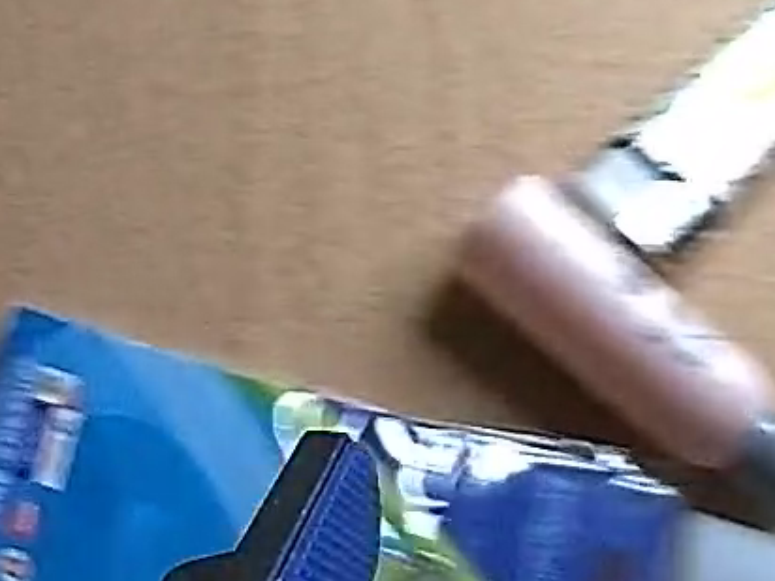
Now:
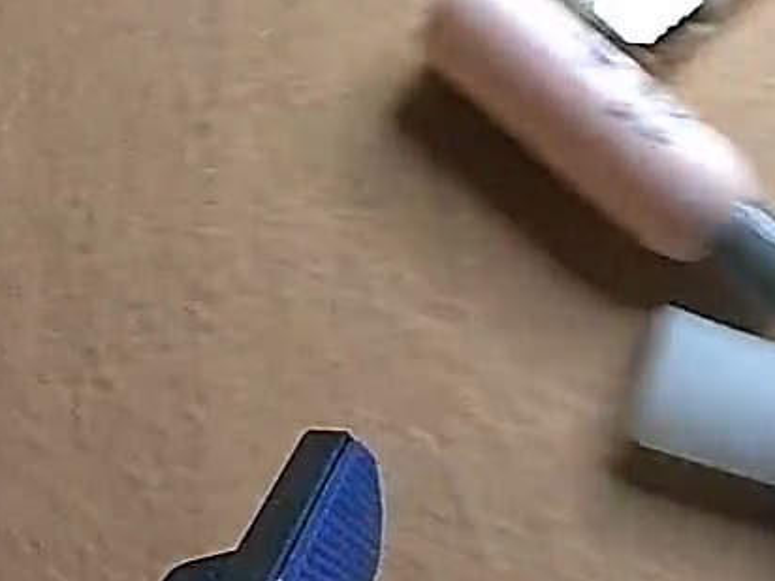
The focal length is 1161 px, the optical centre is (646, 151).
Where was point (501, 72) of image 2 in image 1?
[534, 290]
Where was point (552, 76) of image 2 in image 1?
[586, 296]
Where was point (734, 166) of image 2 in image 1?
[755, 380]
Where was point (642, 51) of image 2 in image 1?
[658, 258]
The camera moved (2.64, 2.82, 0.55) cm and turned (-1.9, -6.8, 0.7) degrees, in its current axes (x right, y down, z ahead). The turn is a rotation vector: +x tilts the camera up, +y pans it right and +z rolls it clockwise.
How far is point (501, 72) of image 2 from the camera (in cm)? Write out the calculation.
Match in image 1: (534, 290)
Lens distortion: small
With the camera's turn undone = (534, 290) rotated by (1.9, 6.8, -0.7) degrees = (674, 251)
Parallax in y = 251 - 72 = 179 px
Pixels from centre = 251 - 151 = 100 px
Depth = (focal length * move down - pixels from centre * move ahead) / parallax = (1161 * 2.82 - 100 * 0.55) / 179 = (3274.02 - 55) / 179 = 3219.02 / 179 = 18.0 cm
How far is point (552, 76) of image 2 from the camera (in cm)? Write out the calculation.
Match in image 1: (586, 296)
Lens distortion: small
With the camera's turn undone = (586, 296) rotated by (1.9, 6.8, -0.7) degrees = (725, 257)
Parallax in y = 257 - 76 = 181 px
Pixels from centre = 257 - 151 = 106 px
Depth = (focal length * move down - pixels from centre * move ahead) / parallax = (1161 * 2.82 - 106 * 0.55) / 181 = (3274.02 - 58.3) / 181 = 3215.72 / 181 = 17.8 cm
